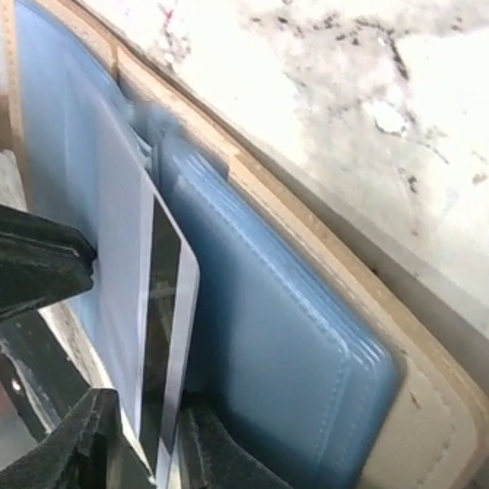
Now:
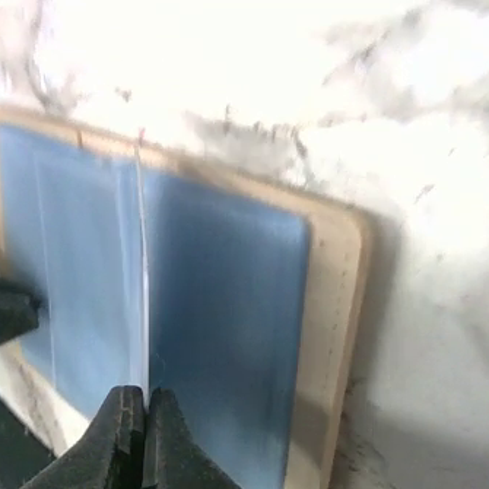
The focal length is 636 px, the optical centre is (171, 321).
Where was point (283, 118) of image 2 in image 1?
[374, 10]
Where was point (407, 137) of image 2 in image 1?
out of view
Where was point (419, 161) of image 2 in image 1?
out of view
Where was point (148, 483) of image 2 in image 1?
on the gripper
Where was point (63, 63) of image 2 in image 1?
out of view
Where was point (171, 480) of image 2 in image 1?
on the gripper
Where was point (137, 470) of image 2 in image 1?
on the gripper
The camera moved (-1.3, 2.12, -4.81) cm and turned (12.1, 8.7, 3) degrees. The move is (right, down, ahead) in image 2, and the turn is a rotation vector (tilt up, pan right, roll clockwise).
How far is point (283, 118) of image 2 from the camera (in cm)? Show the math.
Match in image 1: (374, 10)
Lens distortion: small
Corrected for the turn = (374, 10) rotated by (-12.1, -8.7, -3) degrees = (249, 164)
Shift in y = 164 - 118 = 46 px
Pixels from centre = 164 - 321 = -157 px
Depth = (focal length * move down - pixels from centre * move ahead) / shift = (636 * 2.12 - (-157) * (-4.81)) / 46 = (1348.32 - 755.17) / 46 = 593.15 / 46 = 12.9 cm
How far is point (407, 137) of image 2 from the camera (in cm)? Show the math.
Match in image 1: out of view, so can't triangulate
Depth: about 11.3 cm
